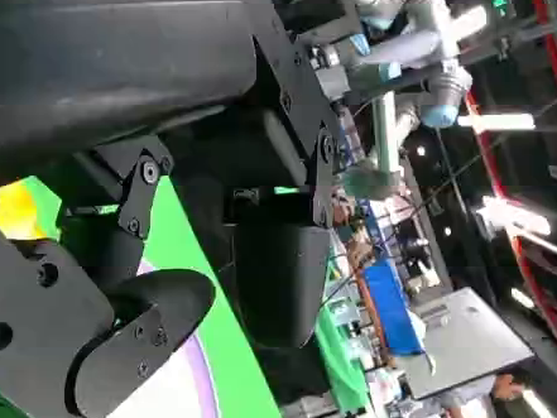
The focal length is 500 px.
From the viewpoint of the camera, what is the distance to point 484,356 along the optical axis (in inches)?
55.31

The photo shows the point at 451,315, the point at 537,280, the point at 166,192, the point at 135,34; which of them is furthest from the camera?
the point at 537,280

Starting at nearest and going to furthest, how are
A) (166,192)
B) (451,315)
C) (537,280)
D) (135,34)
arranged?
(135,34) → (166,192) → (451,315) → (537,280)

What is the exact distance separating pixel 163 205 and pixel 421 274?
21.129 feet

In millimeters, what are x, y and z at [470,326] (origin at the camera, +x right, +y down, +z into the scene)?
(605, 373, 1569)

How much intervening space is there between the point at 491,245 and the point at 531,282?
715 mm

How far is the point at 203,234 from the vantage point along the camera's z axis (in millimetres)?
1095

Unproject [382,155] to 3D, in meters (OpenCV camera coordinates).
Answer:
(0.355, -0.182, 1.733)

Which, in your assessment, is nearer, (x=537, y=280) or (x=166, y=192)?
(x=166, y=192)

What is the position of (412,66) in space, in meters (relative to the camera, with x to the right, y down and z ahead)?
(0.479, -0.514, 1.817)

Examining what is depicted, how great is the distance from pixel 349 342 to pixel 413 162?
5498 millimetres

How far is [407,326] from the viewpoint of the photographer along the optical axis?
1.200 metres

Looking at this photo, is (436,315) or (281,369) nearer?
(281,369)

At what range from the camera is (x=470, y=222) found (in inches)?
257.25

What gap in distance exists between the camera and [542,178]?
18.666ft

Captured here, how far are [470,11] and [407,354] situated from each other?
521.0 centimetres

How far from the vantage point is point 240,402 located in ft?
1.862

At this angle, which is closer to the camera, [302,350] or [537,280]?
[302,350]

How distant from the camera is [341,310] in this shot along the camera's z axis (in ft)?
3.801

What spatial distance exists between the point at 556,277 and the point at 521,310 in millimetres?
642

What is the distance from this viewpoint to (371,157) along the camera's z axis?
1821 mm

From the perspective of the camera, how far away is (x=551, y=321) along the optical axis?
5.580 m

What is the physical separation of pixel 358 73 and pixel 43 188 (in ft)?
4.765
